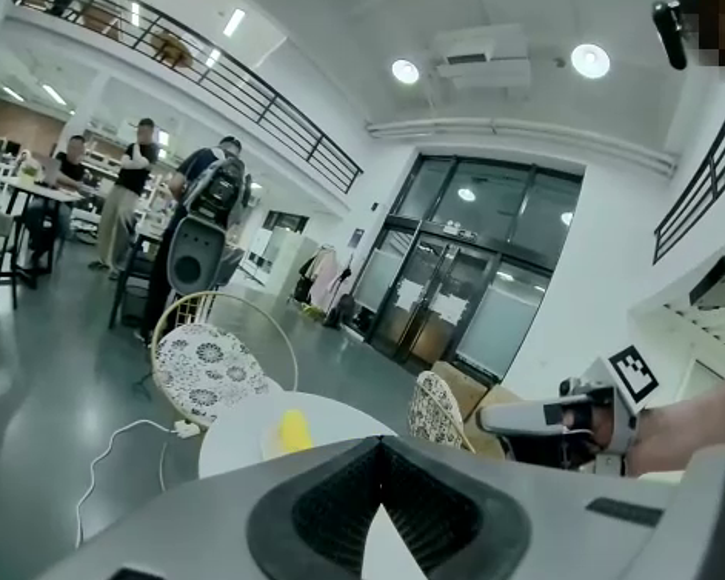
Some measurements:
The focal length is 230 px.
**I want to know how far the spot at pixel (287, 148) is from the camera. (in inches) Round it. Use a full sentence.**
The spot at pixel (287, 148) sits 170 in from the camera.

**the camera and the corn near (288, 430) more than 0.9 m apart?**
no

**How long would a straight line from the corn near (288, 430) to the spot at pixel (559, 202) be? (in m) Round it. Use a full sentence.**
The real-world distance between the corn near (288, 430) and the spot at pixel (559, 202) is approximately 5.10 m.

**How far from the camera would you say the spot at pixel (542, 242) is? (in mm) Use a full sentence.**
The range from the camera to the spot at pixel (542, 242) is 3402 mm.

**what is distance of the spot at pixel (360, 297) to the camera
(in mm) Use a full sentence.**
The spot at pixel (360, 297) is at a depth of 5148 mm.

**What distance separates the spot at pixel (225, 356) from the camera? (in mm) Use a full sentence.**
The camera is separated from the spot at pixel (225, 356) by 795 mm.

